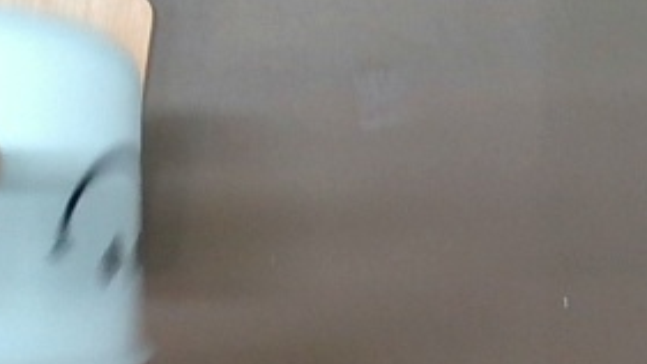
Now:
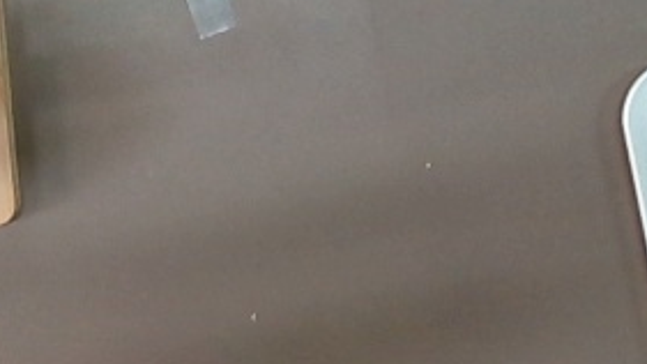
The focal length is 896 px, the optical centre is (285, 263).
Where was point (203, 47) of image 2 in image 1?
[361, 136]
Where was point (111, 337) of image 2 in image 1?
out of view
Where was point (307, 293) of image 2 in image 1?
out of view
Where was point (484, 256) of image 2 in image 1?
out of view
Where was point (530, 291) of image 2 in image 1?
out of view
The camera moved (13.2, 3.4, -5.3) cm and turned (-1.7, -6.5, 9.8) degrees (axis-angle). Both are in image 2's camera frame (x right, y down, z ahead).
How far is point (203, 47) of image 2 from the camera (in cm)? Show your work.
Same point in image 1: (361, 136)
Lens distortion: small
Corrected for the turn = (361, 136) rotated by (1.7, 6.5, -9.8) degrees = (439, 87)
Disparity in x = 439 − 203 = 236 px
Pixels from centre = 439 − 285 = 154 px
Depth = (focal length × move right − pixels from centre × move ahead) ÷ disparity = (896 × 13.2 − 154 × (-5.3)) ÷ 236 = (11827.2 − (-816.2)) ÷ 236 = 12643.4 ÷ 236 = 53.6 cm
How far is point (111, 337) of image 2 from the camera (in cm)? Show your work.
Same point in image 1: out of view, so can't triangulate
Depth by eye ≈ 57.7 cm
